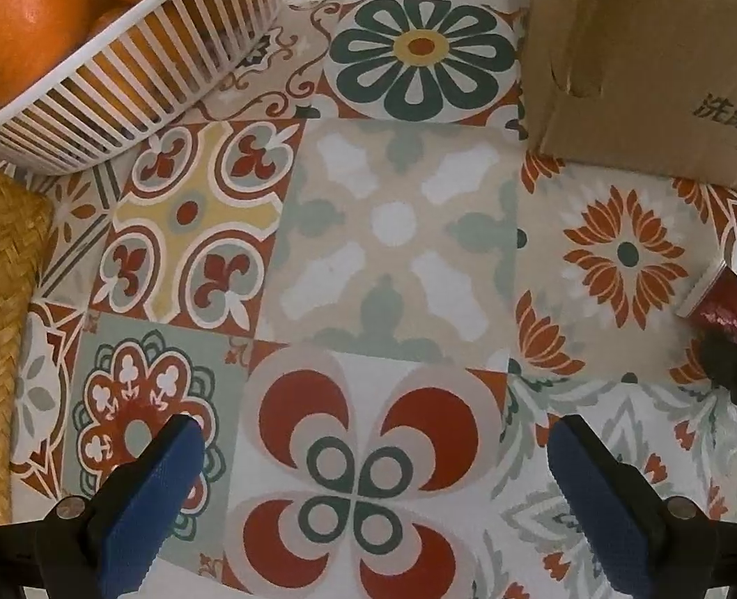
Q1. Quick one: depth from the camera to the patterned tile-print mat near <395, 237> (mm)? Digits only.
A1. 159

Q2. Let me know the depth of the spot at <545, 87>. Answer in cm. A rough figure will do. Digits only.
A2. 13

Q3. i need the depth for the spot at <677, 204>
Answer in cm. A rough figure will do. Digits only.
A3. 15

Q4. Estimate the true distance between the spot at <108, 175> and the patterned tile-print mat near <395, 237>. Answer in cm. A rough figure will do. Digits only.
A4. 16

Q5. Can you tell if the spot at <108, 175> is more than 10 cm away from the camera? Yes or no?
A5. Yes

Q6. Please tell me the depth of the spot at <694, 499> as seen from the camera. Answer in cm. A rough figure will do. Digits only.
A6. 12

